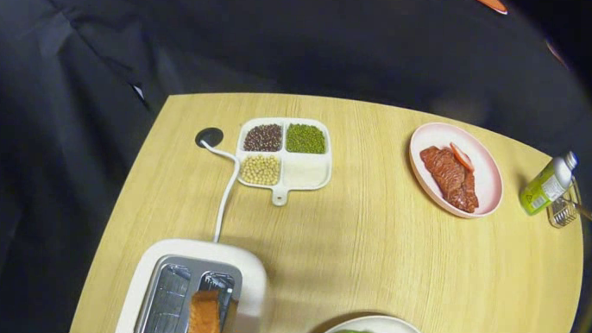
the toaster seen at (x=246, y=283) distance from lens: 21 centimeters
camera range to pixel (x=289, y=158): 49 centimeters
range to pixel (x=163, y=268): 23 centimeters
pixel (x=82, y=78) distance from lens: 61 centimeters
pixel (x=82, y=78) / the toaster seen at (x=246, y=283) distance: 79 centimeters
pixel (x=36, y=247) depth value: 52 centimeters
